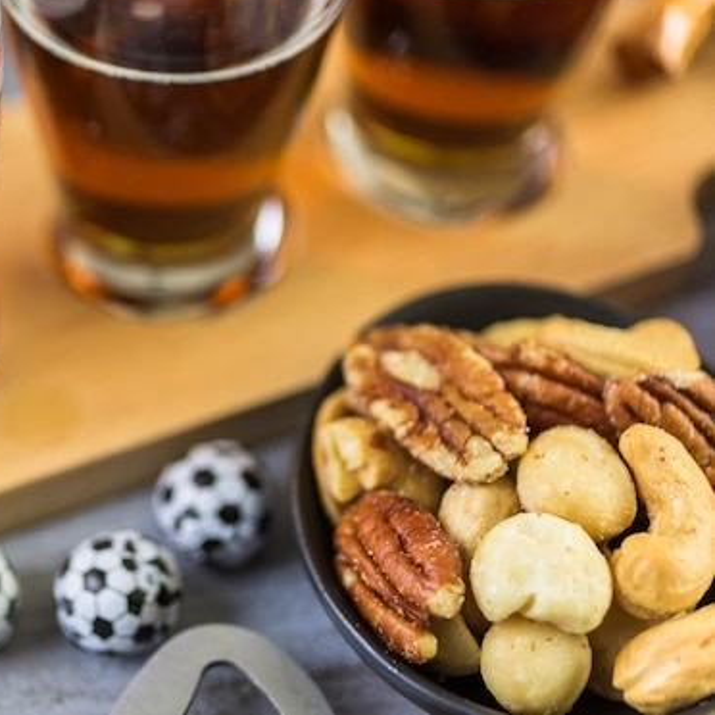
depth from camera for the macadamia nut at [541, 573] 329 mm
What distance is the white and black soccer ball at [214, 504] from the camera at? 374 mm
How far is the pecan half at [437, 400] from me, looking through this camera? 357 mm
